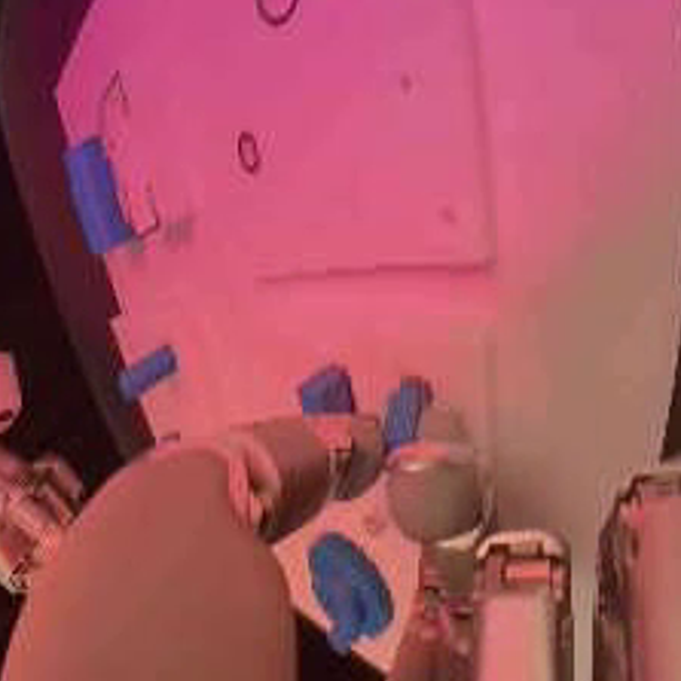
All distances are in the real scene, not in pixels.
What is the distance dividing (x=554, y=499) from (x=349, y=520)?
11.4cm

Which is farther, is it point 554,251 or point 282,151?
point 282,151

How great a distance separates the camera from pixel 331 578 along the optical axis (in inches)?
8.75

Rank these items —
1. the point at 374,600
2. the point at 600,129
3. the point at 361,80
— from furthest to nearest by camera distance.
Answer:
1. the point at 374,600
2. the point at 361,80
3. the point at 600,129

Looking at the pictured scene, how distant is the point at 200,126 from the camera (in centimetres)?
18.3

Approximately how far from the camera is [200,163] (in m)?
0.191

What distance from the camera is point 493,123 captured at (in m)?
0.109

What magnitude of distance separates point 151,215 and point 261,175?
7.3cm

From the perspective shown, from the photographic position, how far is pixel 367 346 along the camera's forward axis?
0.516 ft

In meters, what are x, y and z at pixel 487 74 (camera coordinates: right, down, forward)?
(0.037, -0.060, 0.106)

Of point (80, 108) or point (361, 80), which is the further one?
point (80, 108)

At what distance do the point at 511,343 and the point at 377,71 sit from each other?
0.076 m

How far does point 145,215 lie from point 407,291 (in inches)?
5.70

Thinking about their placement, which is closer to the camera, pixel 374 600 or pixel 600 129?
pixel 600 129

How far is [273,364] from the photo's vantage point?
0.661ft

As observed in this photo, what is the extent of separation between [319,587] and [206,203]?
0.185 meters

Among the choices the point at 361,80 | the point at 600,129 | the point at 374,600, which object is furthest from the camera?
the point at 374,600

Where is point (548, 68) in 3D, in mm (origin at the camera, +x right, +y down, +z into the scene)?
(50, -59, 96)

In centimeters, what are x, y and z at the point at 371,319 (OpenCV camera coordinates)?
(1.1, -0.6, 15.3)

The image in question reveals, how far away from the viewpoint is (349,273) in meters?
0.155

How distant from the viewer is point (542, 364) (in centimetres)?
11.8

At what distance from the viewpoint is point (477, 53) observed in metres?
0.105
